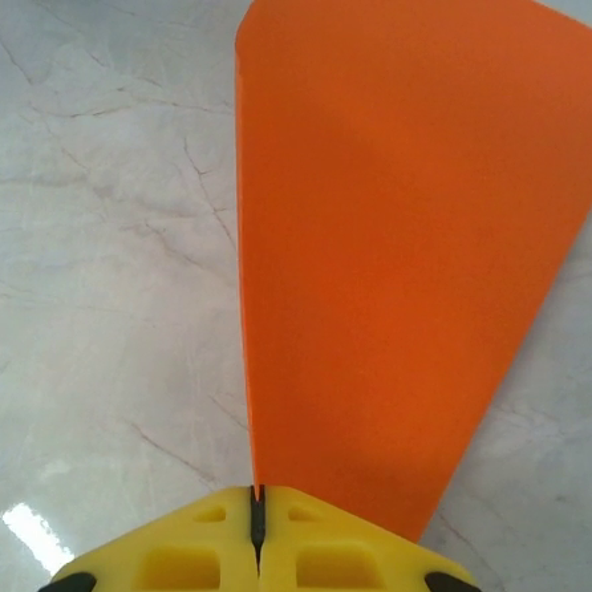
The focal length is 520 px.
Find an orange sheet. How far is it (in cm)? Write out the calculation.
Pixel: (430, 145)
Endpoints: (239, 160), (535, 312)
Apparent span = sqrt((535 - 239)^2 + (312 - 160)^2) = 333 px
Actual span ≈ 8.8 cm
Distance = focal length * actual span / apparent span = 520 * 8.8 / 333 = 13.7 cm
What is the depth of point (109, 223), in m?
0.159
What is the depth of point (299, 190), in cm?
14.4
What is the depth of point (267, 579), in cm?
6.1
